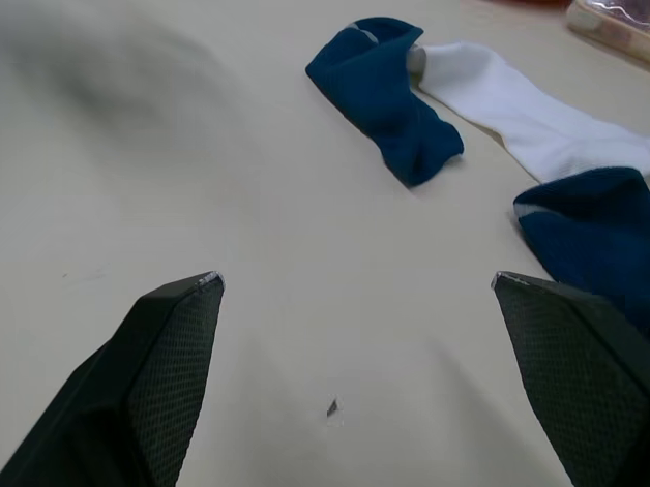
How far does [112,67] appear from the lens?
0.267 metres

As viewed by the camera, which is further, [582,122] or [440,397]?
[582,122]

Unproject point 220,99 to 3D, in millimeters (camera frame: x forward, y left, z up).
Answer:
(258, 67, 92)

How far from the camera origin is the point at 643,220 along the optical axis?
0.211m

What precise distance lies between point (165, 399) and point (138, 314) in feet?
0.050

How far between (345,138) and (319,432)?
17.1 cm

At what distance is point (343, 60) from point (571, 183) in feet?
0.573

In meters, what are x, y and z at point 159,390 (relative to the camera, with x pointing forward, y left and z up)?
(0.065, 0.027, -0.024)

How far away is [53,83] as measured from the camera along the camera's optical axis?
0.250 meters

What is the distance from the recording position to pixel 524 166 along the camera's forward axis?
0.254m

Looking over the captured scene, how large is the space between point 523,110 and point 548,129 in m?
0.025

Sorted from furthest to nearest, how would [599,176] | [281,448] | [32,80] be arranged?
[32,80]
[599,176]
[281,448]

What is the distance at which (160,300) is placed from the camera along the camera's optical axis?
75 mm

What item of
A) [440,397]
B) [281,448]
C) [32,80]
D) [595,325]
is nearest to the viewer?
[595,325]

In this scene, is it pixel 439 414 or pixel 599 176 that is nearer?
pixel 439 414

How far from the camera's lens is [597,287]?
0.623 feet

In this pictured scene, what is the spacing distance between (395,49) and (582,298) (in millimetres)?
232

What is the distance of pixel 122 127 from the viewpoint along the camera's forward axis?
23.2 centimetres

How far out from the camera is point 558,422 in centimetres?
7.4

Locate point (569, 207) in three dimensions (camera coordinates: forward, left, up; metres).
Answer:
(0.214, -0.132, 0.019)

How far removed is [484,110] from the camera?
0.921ft

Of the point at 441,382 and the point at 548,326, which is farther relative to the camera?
the point at 441,382

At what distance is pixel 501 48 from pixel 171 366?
377 mm
